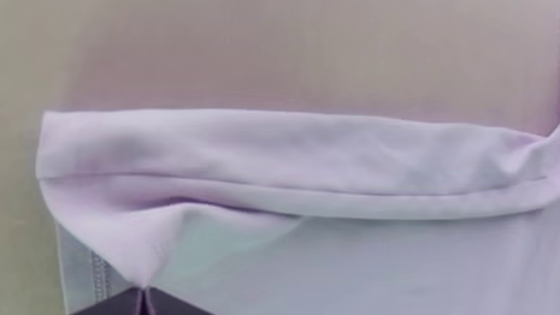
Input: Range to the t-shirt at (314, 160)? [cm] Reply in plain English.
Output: Relative to the camera, the t-shirt at (314, 160) sits at a depth of 16.1 centimeters.
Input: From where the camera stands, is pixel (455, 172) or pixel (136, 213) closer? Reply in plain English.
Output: Pixel (455, 172) and pixel (136, 213) differ in depth, and the closer of them is pixel (136, 213).
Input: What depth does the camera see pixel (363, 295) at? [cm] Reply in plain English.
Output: The scene depth at pixel (363, 295) is 19.5 centimeters.
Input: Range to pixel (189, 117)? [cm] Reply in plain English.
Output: Along the camera's viewing axis, pixel (189, 117) is 14.4 centimeters out.
